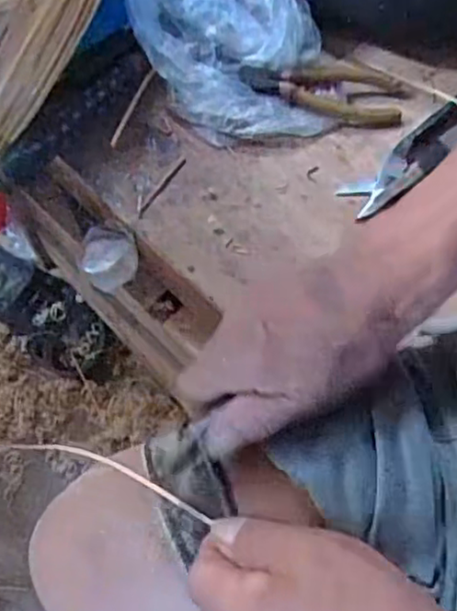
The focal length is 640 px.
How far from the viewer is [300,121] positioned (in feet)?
1.96

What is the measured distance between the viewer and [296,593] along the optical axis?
24.7cm

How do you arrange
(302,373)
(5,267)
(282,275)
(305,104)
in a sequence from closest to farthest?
(302,373) → (282,275) → (305,104) → (5,267)

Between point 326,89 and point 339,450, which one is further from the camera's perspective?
point 326,89

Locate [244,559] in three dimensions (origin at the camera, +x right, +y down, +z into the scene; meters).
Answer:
(0.007, 0.113, 0.278)

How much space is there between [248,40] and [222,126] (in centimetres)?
8.4

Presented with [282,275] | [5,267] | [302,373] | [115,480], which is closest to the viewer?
[302,373]

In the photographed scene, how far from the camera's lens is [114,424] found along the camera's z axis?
757mm

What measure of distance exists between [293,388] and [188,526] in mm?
87

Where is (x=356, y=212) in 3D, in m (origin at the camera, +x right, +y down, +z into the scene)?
(0.111, -0.080, 0.571)

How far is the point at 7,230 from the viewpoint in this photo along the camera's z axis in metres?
0.87

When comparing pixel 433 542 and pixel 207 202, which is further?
pixel 207 202

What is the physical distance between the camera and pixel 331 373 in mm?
296

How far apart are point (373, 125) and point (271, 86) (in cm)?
10.3

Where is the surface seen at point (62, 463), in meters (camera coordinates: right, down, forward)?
(-0.201, 0.191, 0.760)

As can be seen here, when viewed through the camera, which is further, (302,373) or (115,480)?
(115,480)

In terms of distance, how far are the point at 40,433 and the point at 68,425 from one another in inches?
1.35

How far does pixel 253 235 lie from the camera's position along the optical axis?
55.8 cm

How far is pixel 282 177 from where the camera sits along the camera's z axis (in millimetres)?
586

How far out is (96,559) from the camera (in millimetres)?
313

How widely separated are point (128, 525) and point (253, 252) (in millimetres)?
290

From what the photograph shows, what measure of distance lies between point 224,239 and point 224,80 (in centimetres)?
14.8

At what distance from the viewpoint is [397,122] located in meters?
0.62
